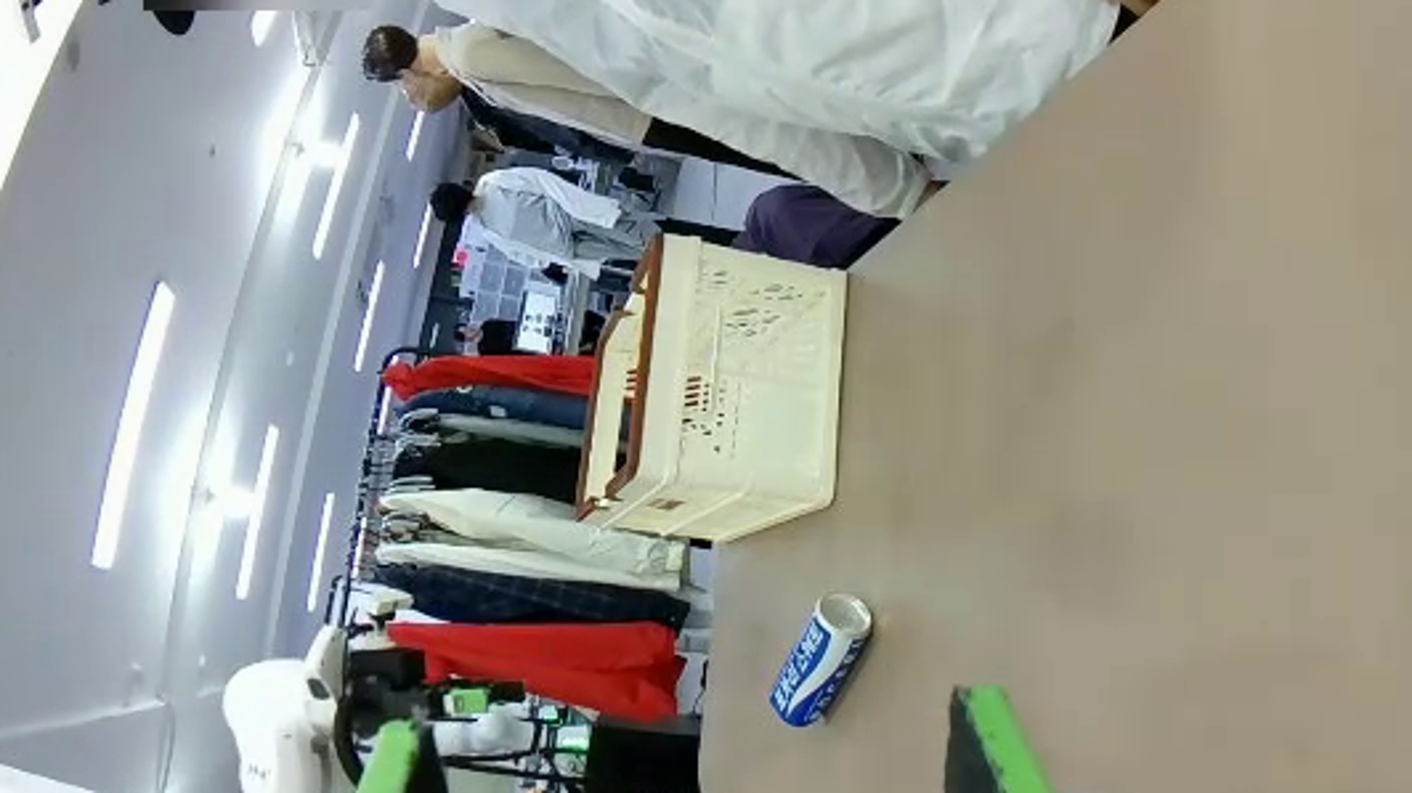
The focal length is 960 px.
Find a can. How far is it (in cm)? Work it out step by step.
Position in the image: (816, 659)
Edge pixels: (793, 645), (850, 675)
Apparent size = sqrt((850 - 793)**2 + (675 - 645)**2) = 64 px
True size ~ 5.8 cm
Depth = focal length * true size / apparent size = 960 * 5.8 / 64 = 87.0 cm
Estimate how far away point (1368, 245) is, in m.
0.35
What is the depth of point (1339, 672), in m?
0.33
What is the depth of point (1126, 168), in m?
0.54
